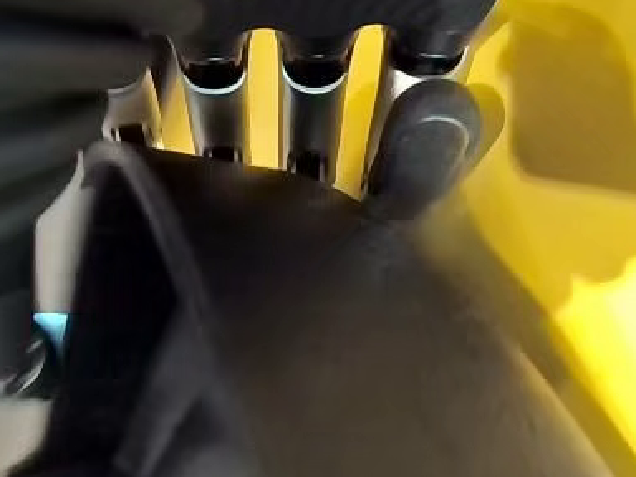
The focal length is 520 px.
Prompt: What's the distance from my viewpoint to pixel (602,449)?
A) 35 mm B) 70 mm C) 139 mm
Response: C

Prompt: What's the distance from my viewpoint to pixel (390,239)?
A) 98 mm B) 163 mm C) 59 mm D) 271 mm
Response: A

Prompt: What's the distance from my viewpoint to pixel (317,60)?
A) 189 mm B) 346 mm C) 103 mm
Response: C

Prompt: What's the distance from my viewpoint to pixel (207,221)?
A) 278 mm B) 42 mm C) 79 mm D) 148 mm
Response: C

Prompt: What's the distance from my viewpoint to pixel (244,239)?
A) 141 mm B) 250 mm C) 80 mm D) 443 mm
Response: C

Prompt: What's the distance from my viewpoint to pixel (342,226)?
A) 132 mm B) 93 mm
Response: B

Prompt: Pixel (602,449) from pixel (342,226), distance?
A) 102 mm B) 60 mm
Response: A

